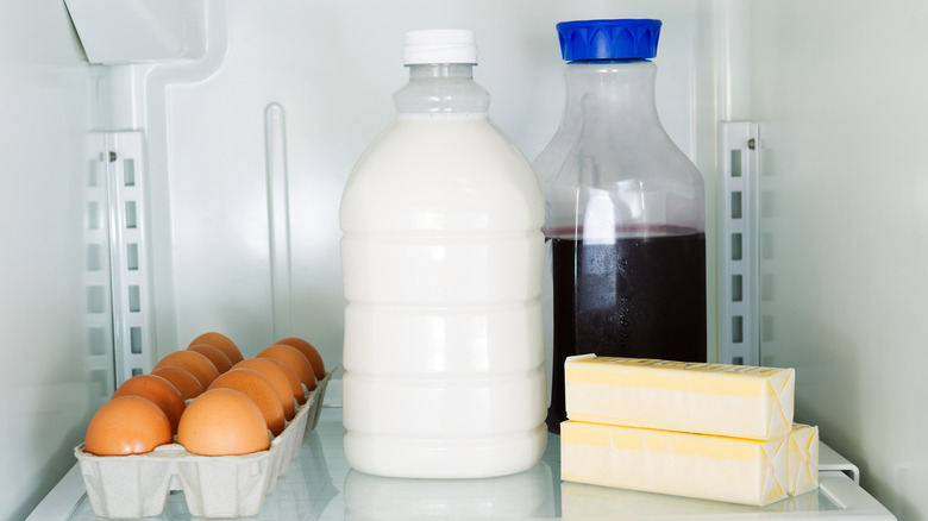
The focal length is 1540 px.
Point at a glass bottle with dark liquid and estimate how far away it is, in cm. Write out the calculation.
Position in the image: (619, 209)
Edges: (608, 20), (629, 356)
Size in pixels = √((629 − 608)² + (356 − 20)²) = 337 px
True size ≈ 20.1 cm
Depth = focal length × true size / size in pixels = 1540 × 20.1 / 337 = 91.9 cm
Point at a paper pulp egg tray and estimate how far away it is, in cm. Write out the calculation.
Position in the image: (195, 474)
Edges: (88, 497), (314, 426)
Size in pixels = √((314 − 88)² + (497 − 426)²) = 237 px
True size ≈ 12.3 cm
Depth = focal length × true size / size in pixels = 1540 × 12.3 / 237 = 79.9 cm
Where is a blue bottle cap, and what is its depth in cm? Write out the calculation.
Position in the image: (608, 39)
Edges: (560, 41), (659, 35)
Size in pixels = √((659 − 560)² + (41 − 35)²) = 99 px
True size ≈ 5.8 cm
Depth = focal length × true size / size in pixels = 1540 × 5.8 / 99 = 90.2 cm
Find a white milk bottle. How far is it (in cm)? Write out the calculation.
Position in the image: (444, 283)
Edges: (444, 30), (444, 476)
Size in pixels = 476 − 30 = 446 px
True size ≈ 24.5 cm
Depth = focal length × true size / size in pixels = 1540 × 24.5 / 446 = 84.6 cm
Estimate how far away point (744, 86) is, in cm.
104.3
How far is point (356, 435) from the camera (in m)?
0.871
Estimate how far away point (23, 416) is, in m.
0.844
